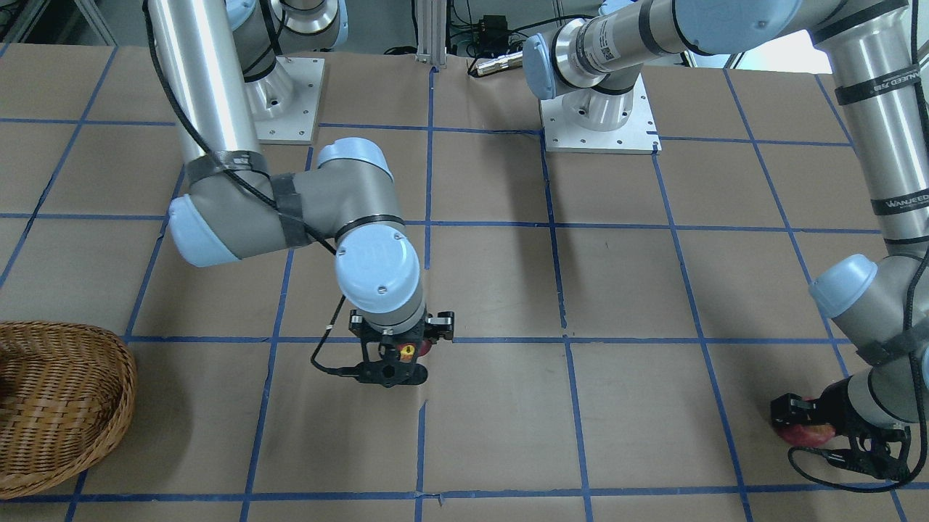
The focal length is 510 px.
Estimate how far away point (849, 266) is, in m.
0.587
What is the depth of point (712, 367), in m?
0.852
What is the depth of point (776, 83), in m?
1.217
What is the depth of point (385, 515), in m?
0.718
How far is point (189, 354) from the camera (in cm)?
82.5
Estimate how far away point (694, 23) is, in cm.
58.2
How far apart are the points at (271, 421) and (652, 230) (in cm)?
75.9
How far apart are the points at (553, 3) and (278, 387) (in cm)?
225.0
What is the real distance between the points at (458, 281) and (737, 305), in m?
0.505
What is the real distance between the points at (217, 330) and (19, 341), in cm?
27.6
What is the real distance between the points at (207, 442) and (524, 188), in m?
0.711
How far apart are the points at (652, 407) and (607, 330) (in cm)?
14.2
